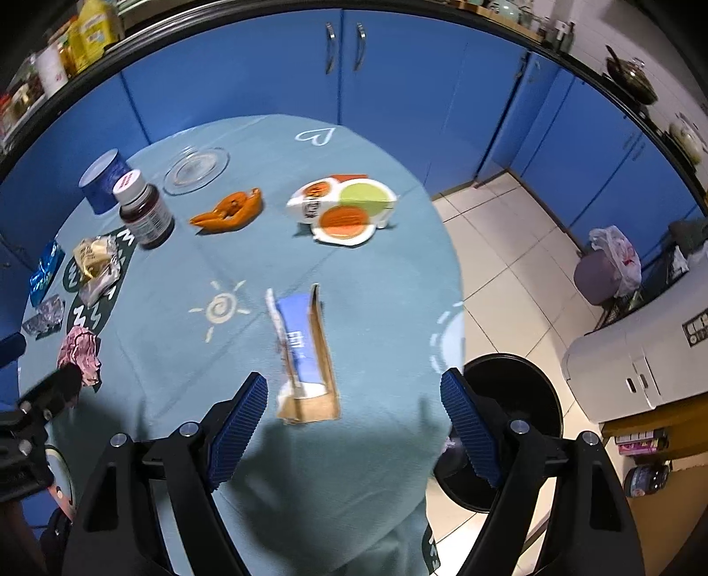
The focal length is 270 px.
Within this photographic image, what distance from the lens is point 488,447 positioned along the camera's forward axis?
6.7 cm

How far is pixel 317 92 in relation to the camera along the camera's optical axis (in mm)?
406

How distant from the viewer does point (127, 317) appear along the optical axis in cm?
17.1

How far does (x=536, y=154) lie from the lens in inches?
38.83

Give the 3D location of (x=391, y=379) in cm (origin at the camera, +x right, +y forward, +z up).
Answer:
(2.4, 16.5, -4.9)

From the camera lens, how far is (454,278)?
7.89 inches

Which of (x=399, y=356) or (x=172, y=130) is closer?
(x=399, y=356)

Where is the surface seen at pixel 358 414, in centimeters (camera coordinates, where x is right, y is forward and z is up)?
(0.3, 15.5, -6.9)

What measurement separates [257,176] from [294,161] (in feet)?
0.141

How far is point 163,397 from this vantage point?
0.486 ft

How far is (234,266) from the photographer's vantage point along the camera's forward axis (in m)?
0.195

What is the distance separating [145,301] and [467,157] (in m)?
1.113

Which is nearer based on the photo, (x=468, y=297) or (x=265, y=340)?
(x=265, y=340)

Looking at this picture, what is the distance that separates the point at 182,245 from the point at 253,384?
17.2 cm

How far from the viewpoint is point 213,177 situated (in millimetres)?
242

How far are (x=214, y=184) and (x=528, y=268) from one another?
1125 millimetres

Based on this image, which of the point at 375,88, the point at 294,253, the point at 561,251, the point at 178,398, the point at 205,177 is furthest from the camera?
the point at 561,251

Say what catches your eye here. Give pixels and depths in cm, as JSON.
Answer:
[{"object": "flattened blue-and-white carton", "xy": [303, 355], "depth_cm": 16.1}, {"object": "open black bin", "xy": [527, 399], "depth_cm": 35.2}, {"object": "orange wrapper", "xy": [230, 211], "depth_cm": 21.2}]
